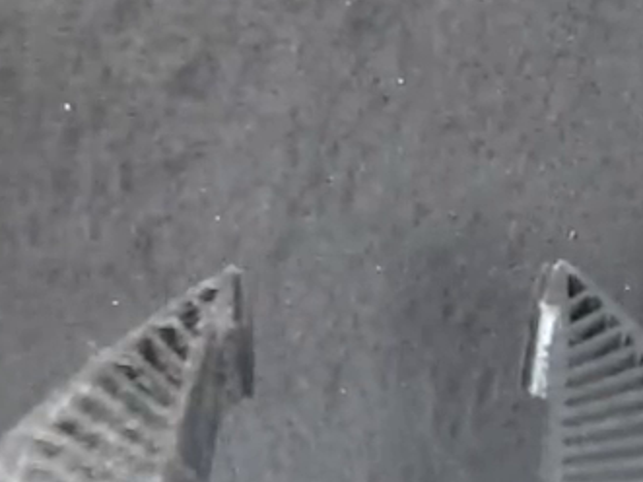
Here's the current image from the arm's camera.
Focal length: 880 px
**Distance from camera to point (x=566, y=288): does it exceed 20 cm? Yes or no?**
No

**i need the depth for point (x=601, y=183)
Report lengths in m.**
0.157 m from the camera.

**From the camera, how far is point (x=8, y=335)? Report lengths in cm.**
It's roughly 16.8 cm from the lens.

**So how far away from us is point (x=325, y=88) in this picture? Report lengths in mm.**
Close to 167 mm.

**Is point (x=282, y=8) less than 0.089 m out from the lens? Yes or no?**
No

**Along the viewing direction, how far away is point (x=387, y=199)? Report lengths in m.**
0.162 m or so.

